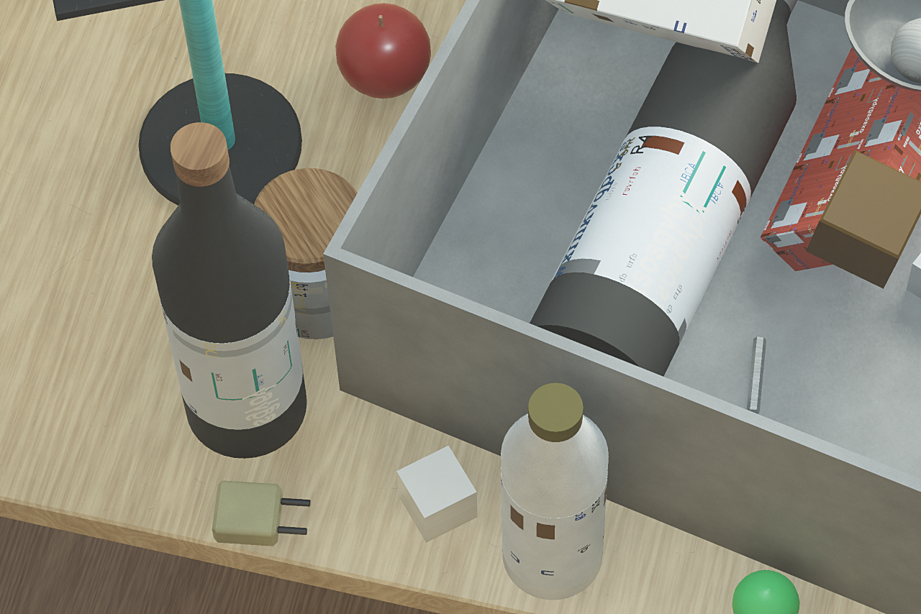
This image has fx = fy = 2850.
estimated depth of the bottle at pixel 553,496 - 1.59 metres.
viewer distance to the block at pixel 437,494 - 1.71 metres.
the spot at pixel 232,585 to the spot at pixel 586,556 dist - 0.96 metres.
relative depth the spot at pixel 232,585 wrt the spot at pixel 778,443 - 1.00 metres.
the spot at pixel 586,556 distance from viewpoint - 1.67 metres.
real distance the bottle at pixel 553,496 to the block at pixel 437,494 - 0.14 metres.
